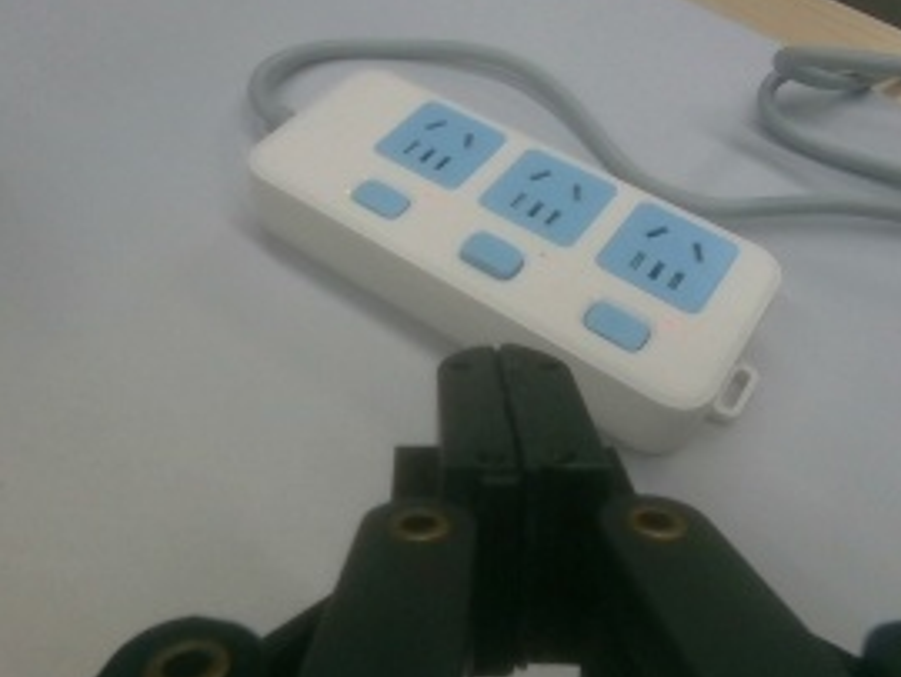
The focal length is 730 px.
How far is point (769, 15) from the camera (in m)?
0.364
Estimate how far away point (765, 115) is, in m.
0.298
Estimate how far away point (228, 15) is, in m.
0.336
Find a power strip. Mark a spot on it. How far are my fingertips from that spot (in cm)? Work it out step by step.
Where the fingertips would meet: at (489, 398), depth ~ 11.2 cm
Power strip: at (508, 245), depth ~ 21.8 cm
Forward = object depth - fingertip depth = 21.8 - 11.2 = 10.6 cm
Right of the fingertips ~ 1.4 cm
Down from the fingertips ~ -4.0 cm
Distance = sqrt(forward**2 + right**2 + down**2) = sqrt(10.6**2 + 1.4**2 + (-4.0)**2) = 11.4 cm
